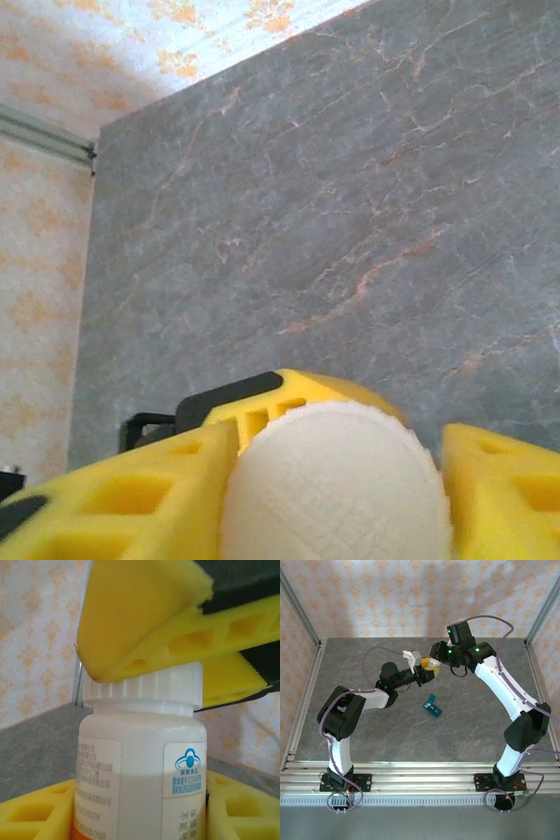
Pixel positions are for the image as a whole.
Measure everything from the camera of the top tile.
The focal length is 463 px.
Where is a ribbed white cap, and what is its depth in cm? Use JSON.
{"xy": [337, 490], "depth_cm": 7.9}
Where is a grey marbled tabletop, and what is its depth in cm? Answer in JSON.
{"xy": [455, 205], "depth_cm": 36.9}
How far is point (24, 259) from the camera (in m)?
0.656
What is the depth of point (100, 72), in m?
0.561
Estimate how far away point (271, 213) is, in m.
0.474
